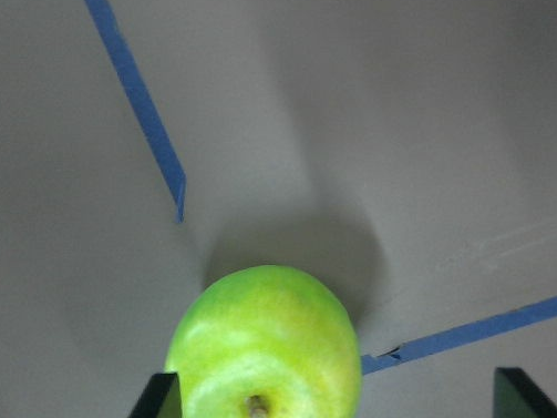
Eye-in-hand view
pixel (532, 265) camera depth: 230 millimeters
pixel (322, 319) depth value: 199 millimeters
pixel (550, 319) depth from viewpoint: 236 millimeters
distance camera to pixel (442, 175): 225 millimeters
